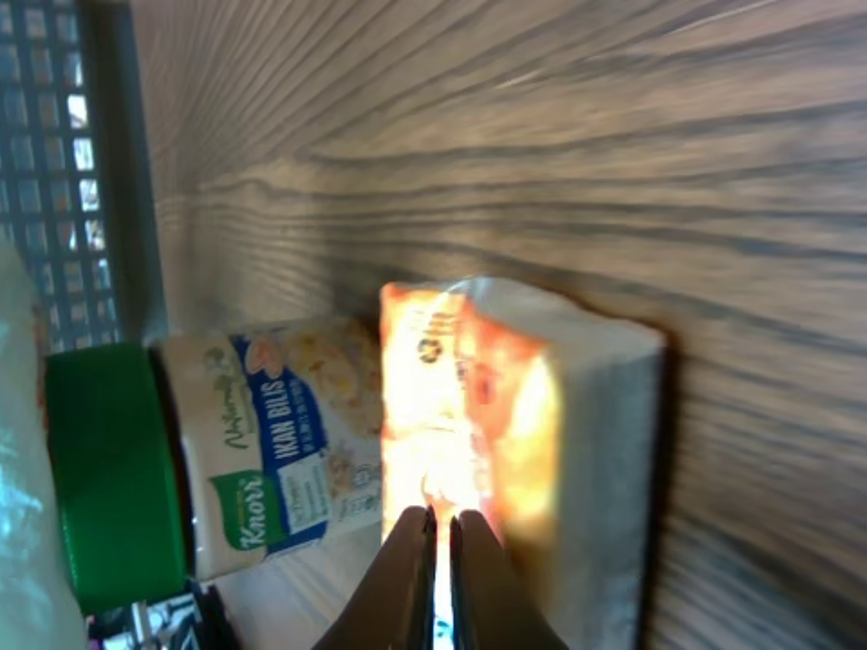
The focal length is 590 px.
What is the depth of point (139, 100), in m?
0.549
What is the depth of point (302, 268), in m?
0.227
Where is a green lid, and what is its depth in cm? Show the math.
Position in the image: (111, 450)
Opposite edges: (95, 349), (133, 601)
Apparent span = √((133 − 95)² + (601 − 349)²) = 255 px
Actual span ≈ 5.9 cm
Depth = focal length × actual span / apparent span = 590 × 5.9 / 255 = 13.7 cm
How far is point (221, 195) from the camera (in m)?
0.323
